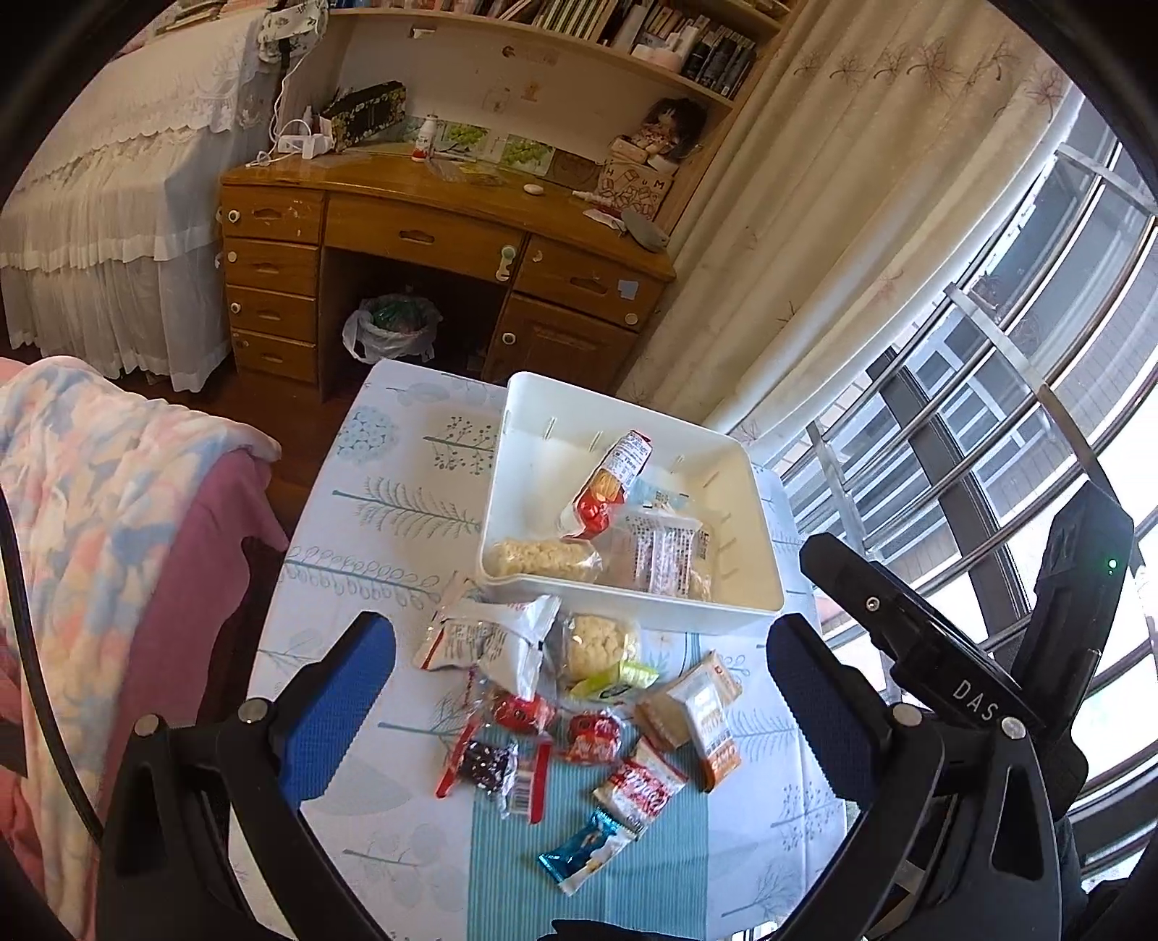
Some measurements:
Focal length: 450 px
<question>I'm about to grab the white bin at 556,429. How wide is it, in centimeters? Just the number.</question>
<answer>32.0</answer>
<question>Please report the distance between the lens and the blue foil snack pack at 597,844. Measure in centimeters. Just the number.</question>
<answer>27.8</answer>
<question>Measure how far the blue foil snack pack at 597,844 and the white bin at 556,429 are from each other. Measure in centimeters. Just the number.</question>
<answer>44.7</answer>
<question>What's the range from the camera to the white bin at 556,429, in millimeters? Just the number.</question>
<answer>538</answer>
